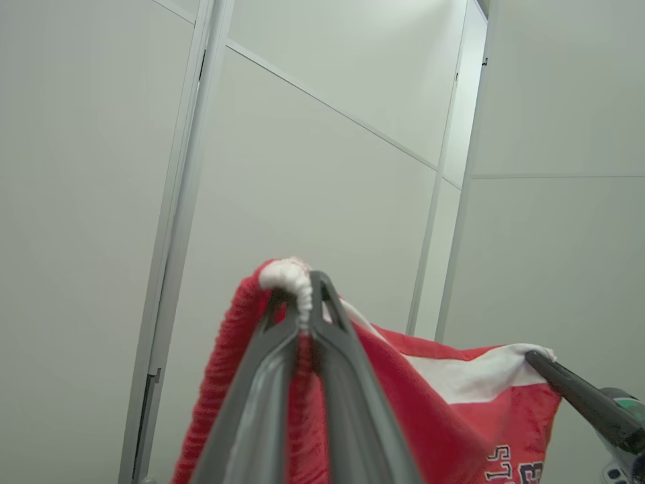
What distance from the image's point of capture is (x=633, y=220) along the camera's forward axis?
74.3 centimetres

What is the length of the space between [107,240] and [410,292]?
1.085m

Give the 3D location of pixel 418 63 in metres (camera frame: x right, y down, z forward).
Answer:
(0.345, -0.643, 1.218)

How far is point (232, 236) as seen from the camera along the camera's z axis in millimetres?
792

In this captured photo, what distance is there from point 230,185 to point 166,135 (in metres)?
0.174

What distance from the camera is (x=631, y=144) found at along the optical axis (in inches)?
30.12

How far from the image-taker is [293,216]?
0.911 meters

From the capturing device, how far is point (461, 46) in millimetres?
1344

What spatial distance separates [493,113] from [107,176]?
3.203ft

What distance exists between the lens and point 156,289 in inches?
26.66

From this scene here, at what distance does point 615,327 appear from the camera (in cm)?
72.6

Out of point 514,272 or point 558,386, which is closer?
point 558,386

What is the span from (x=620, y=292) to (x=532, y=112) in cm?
50.0

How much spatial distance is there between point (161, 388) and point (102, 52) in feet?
2.226

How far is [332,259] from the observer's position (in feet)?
3.378

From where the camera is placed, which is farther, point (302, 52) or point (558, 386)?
point (302, 52)

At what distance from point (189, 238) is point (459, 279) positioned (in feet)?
2.344

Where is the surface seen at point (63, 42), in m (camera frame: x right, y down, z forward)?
(-0.433, -0.336, 0.529)

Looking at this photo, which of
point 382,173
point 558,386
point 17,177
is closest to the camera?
point 558,386

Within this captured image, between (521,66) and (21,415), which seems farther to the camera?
(521,66)

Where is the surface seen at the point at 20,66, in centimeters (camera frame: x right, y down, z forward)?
(-47.7, -27.9, 49.2)

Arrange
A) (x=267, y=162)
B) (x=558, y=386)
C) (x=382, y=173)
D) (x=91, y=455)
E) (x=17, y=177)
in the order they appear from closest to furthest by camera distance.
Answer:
1. (x=558, y=386)
2. (x=17, y=177)
3. (x=91, y=455)
4. (x=267, y=162)
5. (x=382, y=173)

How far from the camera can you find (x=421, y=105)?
4.141 feet
